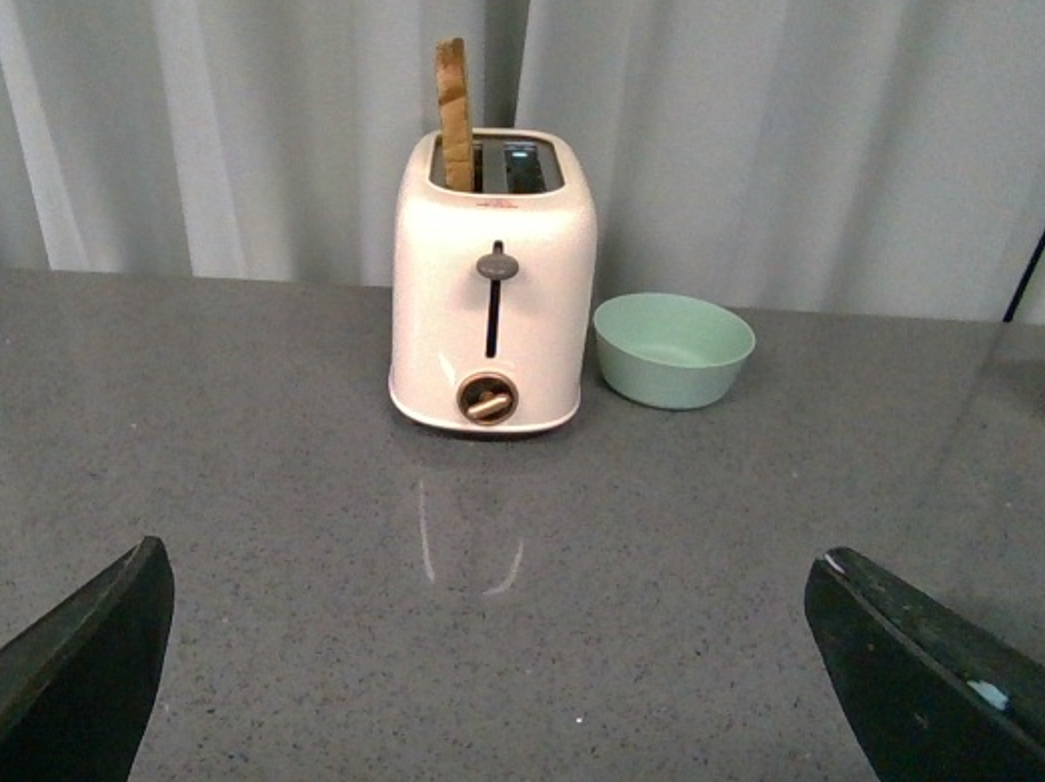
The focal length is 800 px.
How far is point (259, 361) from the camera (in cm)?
65.7
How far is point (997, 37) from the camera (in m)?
0.612
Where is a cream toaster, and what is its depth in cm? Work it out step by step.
Pixel: (495, 261)
Edge pixels: (392, 275), (590, 287)
Size in the image = sqrt((590 - 392)^2 + (287 - 275)^2) = 198 px
Actual size ≈ 12.4 cm
Depth = focal length * actual size / size in the image = 800 * 12.4 / 198 = 50.1 cm
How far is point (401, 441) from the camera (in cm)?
55.7
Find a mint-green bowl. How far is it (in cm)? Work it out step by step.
Pixel: (685, 367)
Edge pixels: (597, 346), (747, 357)
Size in the image = sqrt((747 - 597)^2 + (357 - 346)^2) = 150 px
Actual size ≈ 11.1 cm
Depth = focal length * actual size / size in the image = 800 * 11.1 / 150 = 59.2 cm
